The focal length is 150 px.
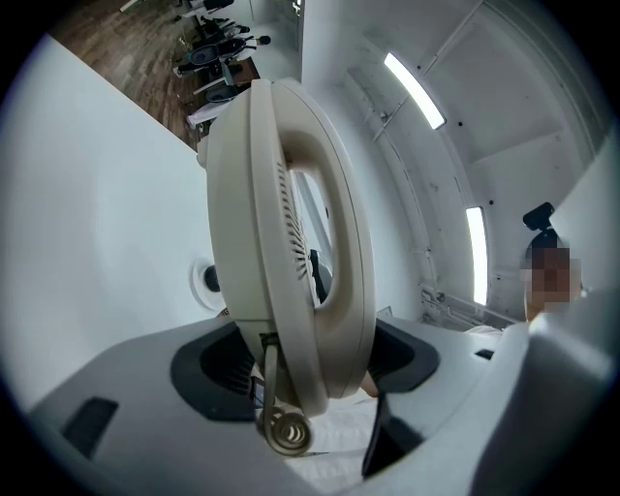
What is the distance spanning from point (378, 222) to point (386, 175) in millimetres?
909

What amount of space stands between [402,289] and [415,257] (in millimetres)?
686

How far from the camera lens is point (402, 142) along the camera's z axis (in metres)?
1.98

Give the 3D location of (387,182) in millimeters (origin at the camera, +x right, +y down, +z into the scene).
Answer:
(1467, -1143, 2410)

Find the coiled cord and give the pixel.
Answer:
(282, 428)

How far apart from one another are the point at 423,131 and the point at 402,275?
8.314 ft

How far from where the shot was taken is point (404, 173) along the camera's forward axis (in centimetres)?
203.6

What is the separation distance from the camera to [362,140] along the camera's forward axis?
2326 millimetres

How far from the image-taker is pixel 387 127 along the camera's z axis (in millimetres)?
1960

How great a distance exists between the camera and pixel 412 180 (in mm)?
2054

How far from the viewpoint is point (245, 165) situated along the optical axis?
7.3 centimetres

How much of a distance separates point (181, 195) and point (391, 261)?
9.636ft

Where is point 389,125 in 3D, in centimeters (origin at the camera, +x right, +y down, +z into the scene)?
(141.0, -207.0, 193.9)

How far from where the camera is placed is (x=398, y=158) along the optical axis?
6.620 feet

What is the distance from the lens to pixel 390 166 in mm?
2333
